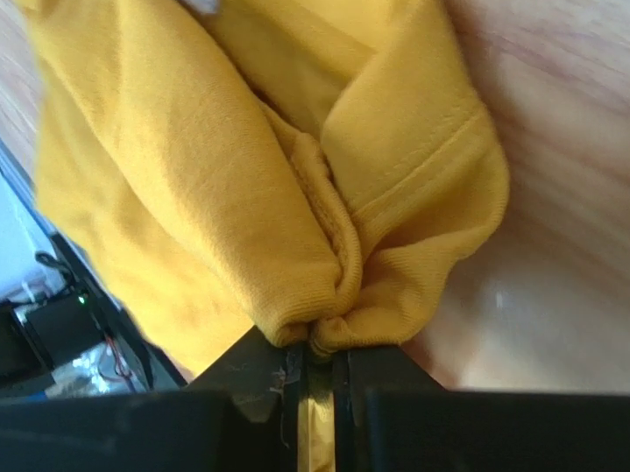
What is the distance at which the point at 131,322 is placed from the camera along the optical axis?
51.7cm

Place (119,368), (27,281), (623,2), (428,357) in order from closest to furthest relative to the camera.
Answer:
(623,2)
(428,357)
(119,368)
(27,281)

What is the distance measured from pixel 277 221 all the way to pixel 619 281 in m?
0.068

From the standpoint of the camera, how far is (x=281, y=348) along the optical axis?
0.099 meters

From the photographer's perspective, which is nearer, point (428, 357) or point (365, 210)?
point (365, 210)

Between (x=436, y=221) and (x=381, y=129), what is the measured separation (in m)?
0.023

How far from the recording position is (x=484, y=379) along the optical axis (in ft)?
0.486

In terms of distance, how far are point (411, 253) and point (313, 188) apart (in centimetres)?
2.7

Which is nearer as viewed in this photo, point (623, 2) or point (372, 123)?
point (623, 2)

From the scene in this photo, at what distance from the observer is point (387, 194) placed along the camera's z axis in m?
0.120

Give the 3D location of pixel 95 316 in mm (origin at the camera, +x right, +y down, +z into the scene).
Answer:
(-210, 77, 548)

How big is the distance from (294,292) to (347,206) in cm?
2.6

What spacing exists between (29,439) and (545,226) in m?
0.100

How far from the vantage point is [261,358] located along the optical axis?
0.094 meters

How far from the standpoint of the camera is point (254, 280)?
11.4 cm

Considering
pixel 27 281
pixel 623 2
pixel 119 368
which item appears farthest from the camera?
pixel 27 281

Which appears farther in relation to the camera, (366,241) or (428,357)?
(428,357)

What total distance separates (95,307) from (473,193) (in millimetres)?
503

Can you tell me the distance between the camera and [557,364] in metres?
0.125

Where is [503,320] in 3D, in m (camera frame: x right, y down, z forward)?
(0.044, 0.020, 0.132)

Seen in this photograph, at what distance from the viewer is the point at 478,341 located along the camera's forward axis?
143 millimetres

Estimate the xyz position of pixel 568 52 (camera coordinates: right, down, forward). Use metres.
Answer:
(0.042, -0.030, 0.091)

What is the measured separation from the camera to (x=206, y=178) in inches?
5.12
